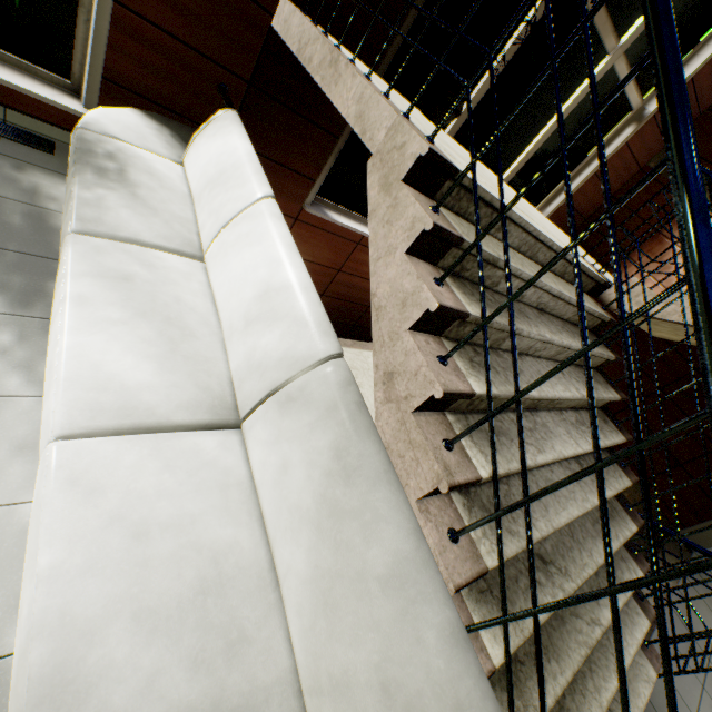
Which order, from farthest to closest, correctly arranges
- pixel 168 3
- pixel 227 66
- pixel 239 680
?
1. pixel 227 66
2. pixel 168 3
3. pixel 239 680

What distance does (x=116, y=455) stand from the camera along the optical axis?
3.75 ft

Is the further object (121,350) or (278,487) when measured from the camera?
(121,350)

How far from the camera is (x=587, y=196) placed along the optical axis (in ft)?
19.5

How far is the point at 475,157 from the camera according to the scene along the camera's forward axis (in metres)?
1.43

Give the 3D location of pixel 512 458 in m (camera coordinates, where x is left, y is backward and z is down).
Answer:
(-0.73, -1.66, 0.48)

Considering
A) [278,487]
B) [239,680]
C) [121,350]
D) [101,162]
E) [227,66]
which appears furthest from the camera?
[227,66]

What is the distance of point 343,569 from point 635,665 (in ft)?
9.99

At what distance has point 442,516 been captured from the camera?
1.41 metres

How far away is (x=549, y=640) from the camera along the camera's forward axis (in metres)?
1.79

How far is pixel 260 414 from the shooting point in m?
1.35

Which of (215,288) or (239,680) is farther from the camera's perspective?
(215,288)

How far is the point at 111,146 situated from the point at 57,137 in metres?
1.24

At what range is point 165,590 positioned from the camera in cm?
97

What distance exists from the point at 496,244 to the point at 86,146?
245 cm

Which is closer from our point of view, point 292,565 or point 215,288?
point 292,565

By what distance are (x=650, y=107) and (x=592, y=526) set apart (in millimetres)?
5865

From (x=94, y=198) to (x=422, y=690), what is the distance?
2400mm

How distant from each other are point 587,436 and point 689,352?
1.18 meters

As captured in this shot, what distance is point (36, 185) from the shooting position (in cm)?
247

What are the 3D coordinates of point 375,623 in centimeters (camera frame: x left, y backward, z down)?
(-5, -92, 69)

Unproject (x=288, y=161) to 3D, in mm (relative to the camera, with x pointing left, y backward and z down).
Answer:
(703, -3719, -2028)

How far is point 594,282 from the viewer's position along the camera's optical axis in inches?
122
